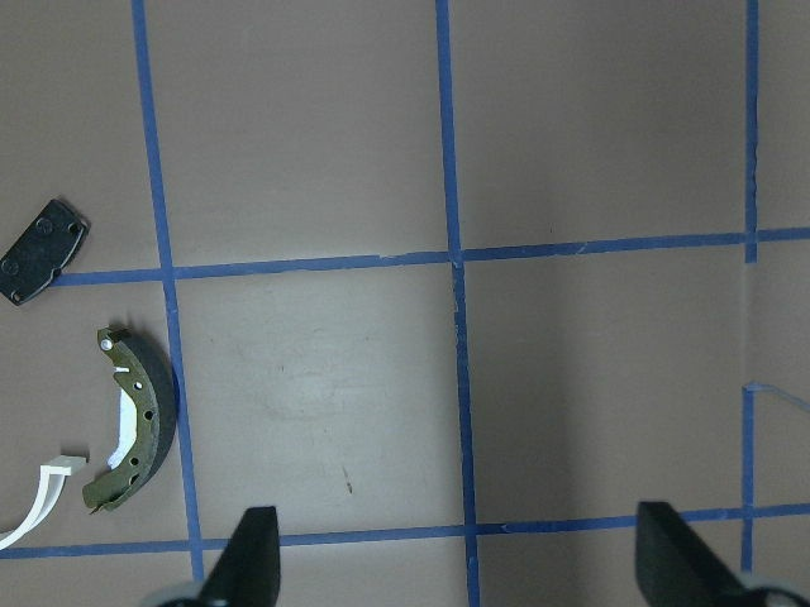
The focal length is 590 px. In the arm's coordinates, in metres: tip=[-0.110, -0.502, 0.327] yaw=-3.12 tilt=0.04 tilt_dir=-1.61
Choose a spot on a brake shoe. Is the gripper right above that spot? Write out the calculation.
Brake shoe: at (141, 419)
Spot straight below the gripper: (425, 347)
Error right in the image ≈ -0.233 m
Error up in the image ≈ -0.050 m
Image right, in the arm's axes = (cos(yaw), sin(yaw)) = (cos(-3.12), sin(-3.12)) = (-1.000, -0.022)
Image up, in the arm's axes = (-sin(yaw), cos(yaw)) = (0.022, -1.000)
Move = error right × image right + error up × image up = -0.233 × (-1.000, -0.022) + (-0.050) × (0.022, -1.000) = (0.232, 0.055) m
Goal = tip + move = (-0.110, -0.502) + (0.232, 0.055) = (0.122, -0.447) m
Length of the move = √(0.232² + 0.055²) = 0.238 m
Lined up (within 0.02 m)? 0.238 ≥ 0.02, so no
